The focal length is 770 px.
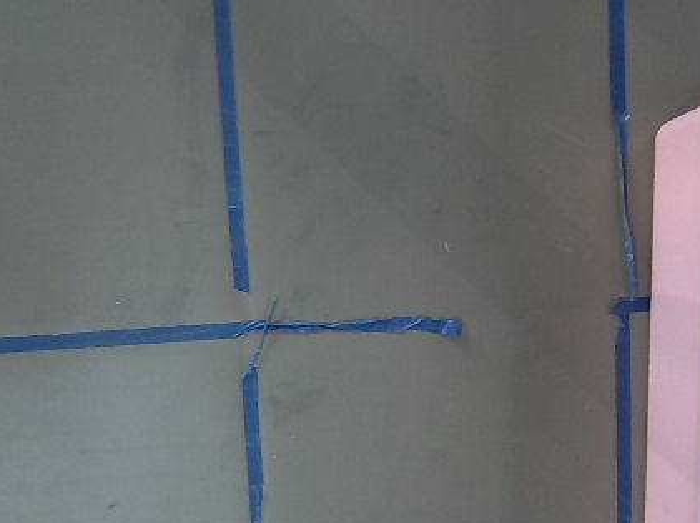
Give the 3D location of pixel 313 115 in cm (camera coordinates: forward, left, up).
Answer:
(47.0, 2.2, 8.8)

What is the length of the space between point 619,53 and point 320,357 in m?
0.260

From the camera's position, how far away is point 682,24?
1.524ft

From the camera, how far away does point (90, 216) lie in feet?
1.559

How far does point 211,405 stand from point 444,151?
214 mm

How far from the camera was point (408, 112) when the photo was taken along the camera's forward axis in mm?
470

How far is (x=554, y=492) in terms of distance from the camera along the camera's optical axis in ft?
1.601

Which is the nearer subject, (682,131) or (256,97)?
(682,131)

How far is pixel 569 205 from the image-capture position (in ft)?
1.553

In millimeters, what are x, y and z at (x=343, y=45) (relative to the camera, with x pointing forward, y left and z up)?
(467, 4, 129)

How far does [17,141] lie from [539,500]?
1.290 feet

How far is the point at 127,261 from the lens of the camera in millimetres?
477

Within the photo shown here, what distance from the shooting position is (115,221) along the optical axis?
0.475 m

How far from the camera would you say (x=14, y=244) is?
18.77 inches

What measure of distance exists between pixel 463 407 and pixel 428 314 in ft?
0.210

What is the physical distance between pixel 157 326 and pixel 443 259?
0.182 meters

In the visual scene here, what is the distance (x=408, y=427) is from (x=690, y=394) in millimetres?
169

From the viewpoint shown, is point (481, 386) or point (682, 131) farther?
point (481, 386)

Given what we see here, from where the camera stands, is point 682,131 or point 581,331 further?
point 581,331

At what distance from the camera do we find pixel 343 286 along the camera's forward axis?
0.478 metres

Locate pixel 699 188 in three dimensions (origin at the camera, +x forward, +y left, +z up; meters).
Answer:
(0.397, -0.181, 0.038)
